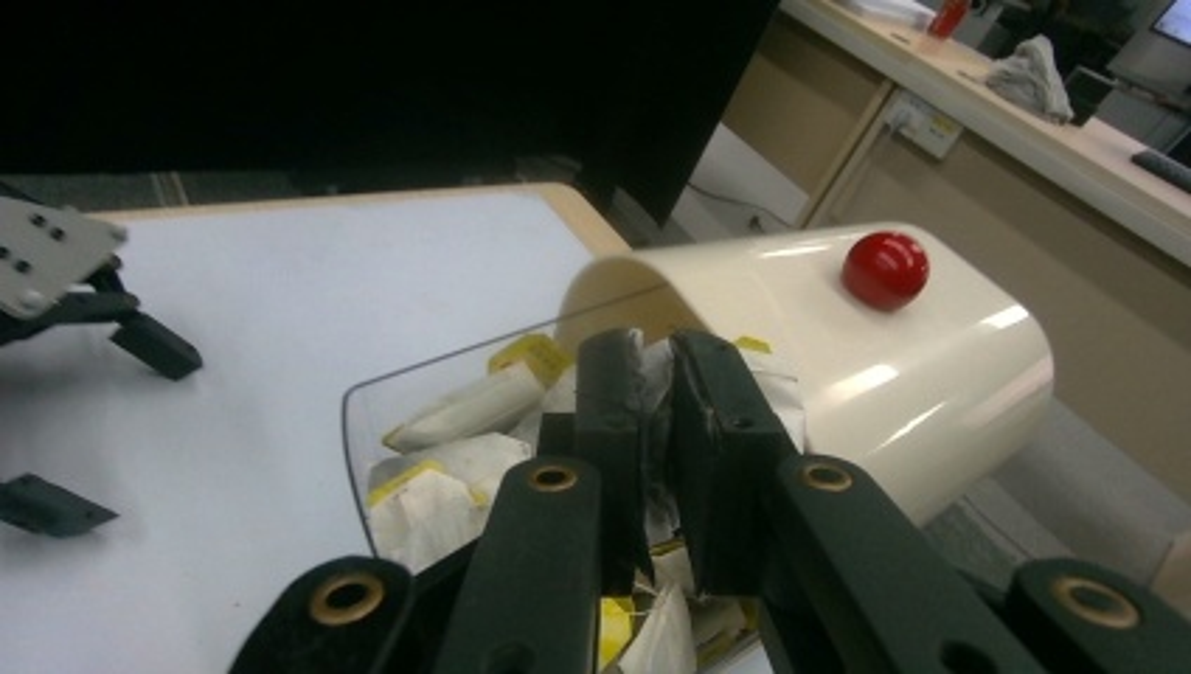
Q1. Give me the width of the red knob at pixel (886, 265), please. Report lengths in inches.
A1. Something like 1.1 in.

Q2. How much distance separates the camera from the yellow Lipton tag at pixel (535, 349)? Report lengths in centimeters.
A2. About 21.5 cm from the camera.

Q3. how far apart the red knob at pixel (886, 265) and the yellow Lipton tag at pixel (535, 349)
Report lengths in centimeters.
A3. 12.0 cm

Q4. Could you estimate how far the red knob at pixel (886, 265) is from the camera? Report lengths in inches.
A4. Around 7.8 in.

